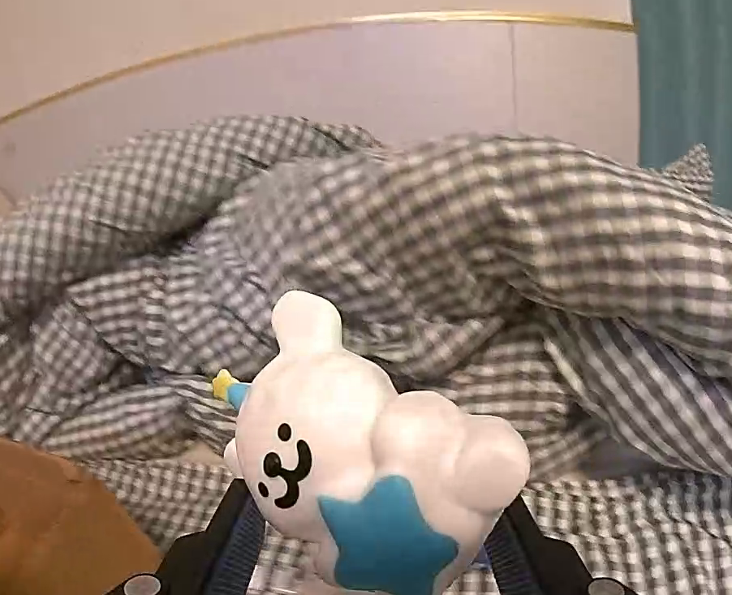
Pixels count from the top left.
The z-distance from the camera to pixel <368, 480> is 84 mm.
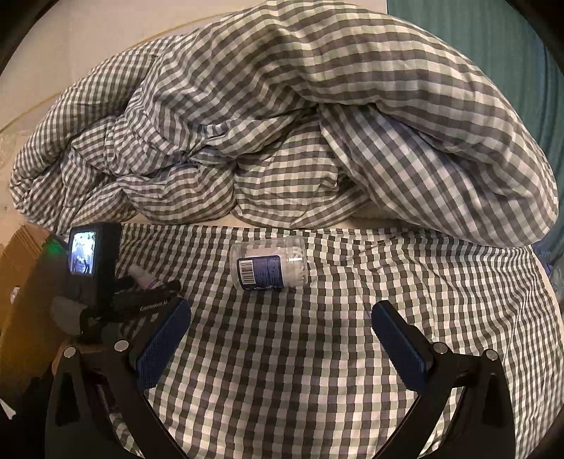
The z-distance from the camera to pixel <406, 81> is 120 mm.
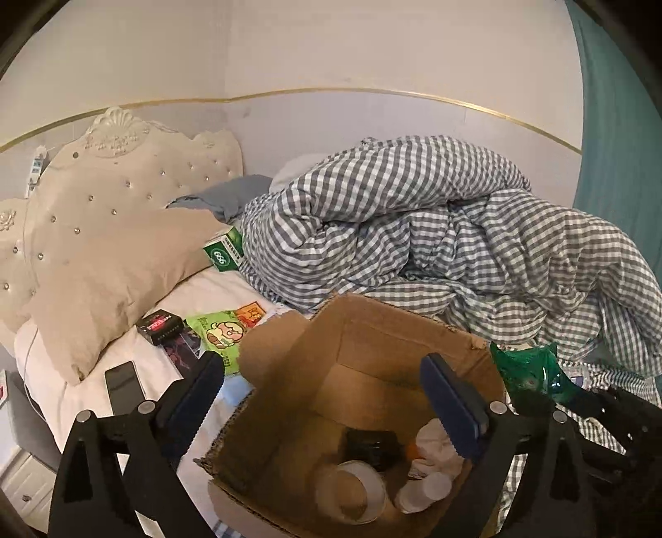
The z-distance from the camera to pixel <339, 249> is 417 mm.
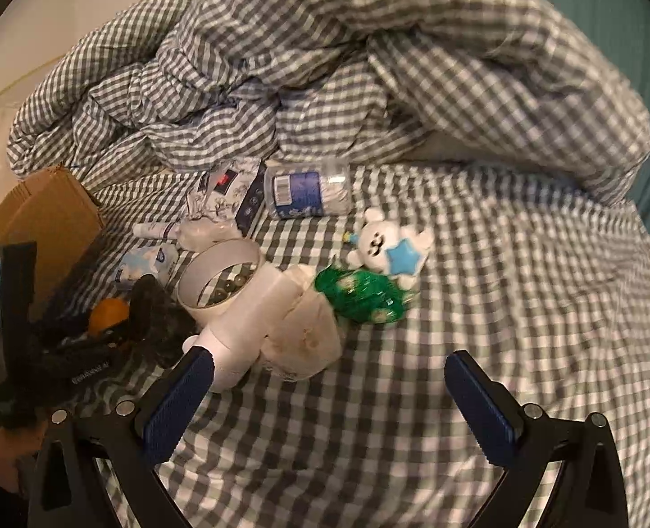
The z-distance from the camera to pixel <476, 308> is 206 mm.
